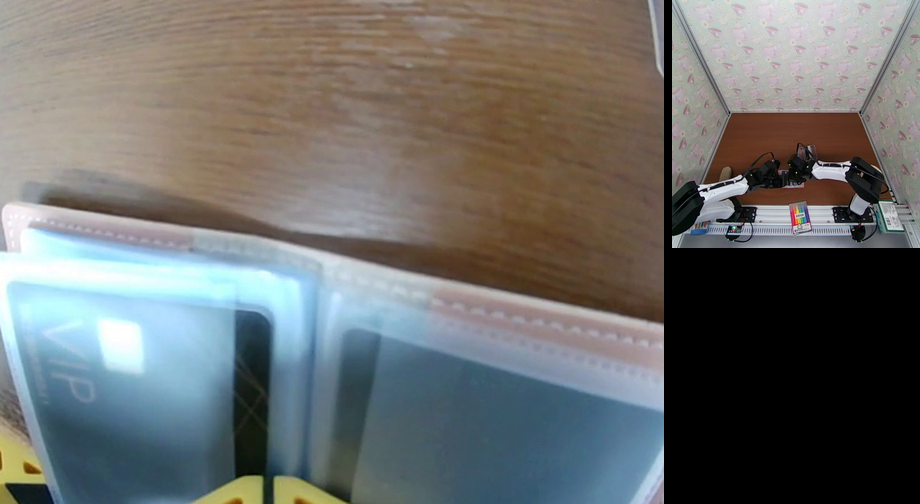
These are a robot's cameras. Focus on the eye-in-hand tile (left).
1. What is the distance between the camera and the point at x=111, y=480 in inches?
~3.3 inches
2. What is the distance between the camera and the VIP card near x=135, y=403 in inches?
~3.0 inches
3. What is the distance between the camera and the point at x=160, y=479 in inches?
~3.2 inches
4. What is the distance between the camera and the point at x=448, y=132 in inches?
~2.5 inches
